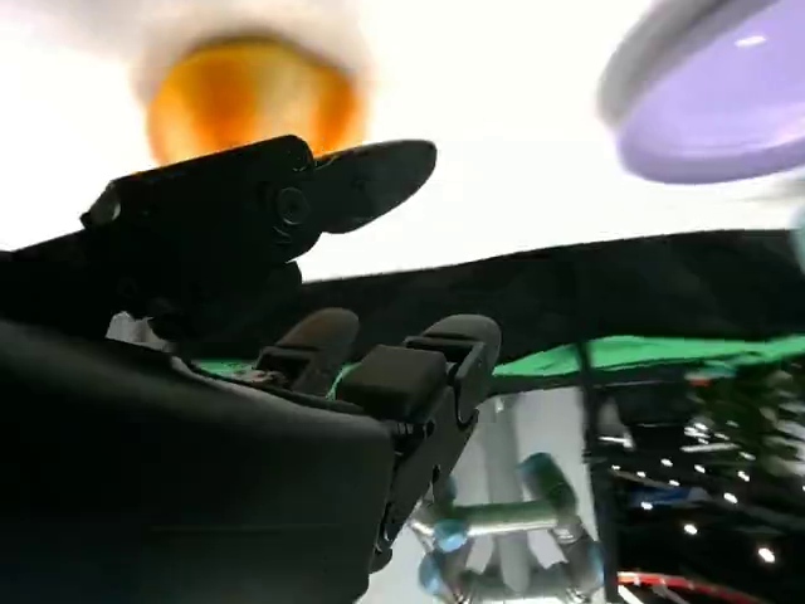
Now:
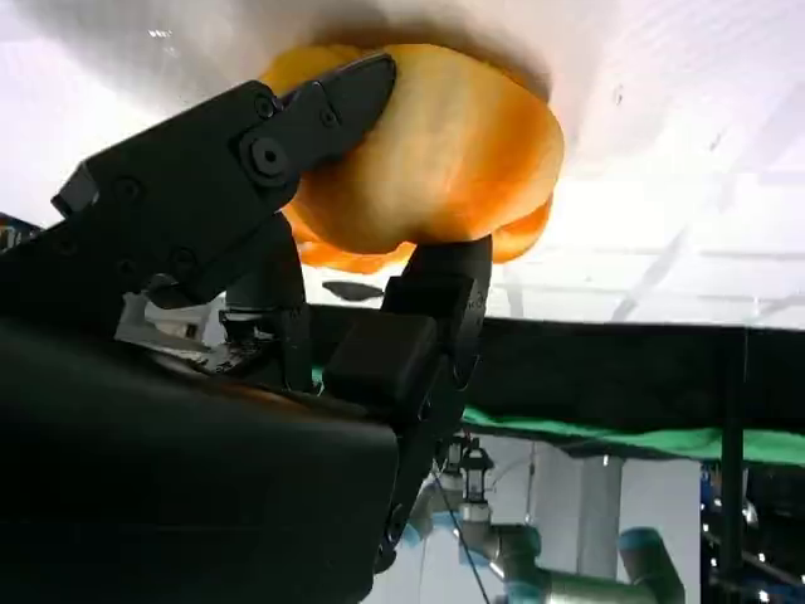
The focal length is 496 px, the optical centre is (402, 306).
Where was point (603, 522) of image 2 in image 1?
[503, 456]
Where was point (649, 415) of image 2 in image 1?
[519, 343]
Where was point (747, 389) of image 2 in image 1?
[587, 307]
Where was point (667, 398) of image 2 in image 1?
[530, 326]
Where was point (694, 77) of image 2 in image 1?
[473, 58]
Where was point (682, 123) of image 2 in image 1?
[475, 87]
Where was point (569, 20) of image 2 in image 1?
[395, 28]
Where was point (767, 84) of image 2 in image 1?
[512, 61]
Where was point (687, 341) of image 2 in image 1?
[538, 277]
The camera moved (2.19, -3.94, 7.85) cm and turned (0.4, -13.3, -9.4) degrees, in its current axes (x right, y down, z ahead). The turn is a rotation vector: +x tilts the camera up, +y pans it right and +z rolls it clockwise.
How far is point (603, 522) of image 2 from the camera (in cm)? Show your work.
Match in image 1: (503, 456)
Lens distortion: small
Without the rotation = (503, 456) rotated by (-0.4, 13.3, 9.4) degrees = (602, 496)
Shift in y = 496 − 522 = -26 px
Pixels from centre = 496 − 306 = 190 px
Depth = (focal length × move down − pixels from centre × move ahead) ÷ shift = (496 × (-3.94) − 190 × 7.85) ÷ (-26) = (-1954.24 − 1491.5) ÷ (-26) = -3445.74 ÷ (-26) = 132.5 cm
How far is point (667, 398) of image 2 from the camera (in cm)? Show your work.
Match in image 1: (530, 326)
Lens distortion: small
Without the rotation = (530, 326) rotated by (-0.4, 13.3, 9.4) degrees = (657, 364)
Shift in y = 364 − 398 = -34 px
Pixels from centre = 364 − 306 = 58 px
Depth = (focal length × move down − pixels from centre × move ahead) ÷ shift = (496 × (-3.94) − 58 × 7.85) ÷ (-34) = (-1954.24 − 455.3) ÷ (-34) = -2409.54 ÷ (-34) = 70.9 cm
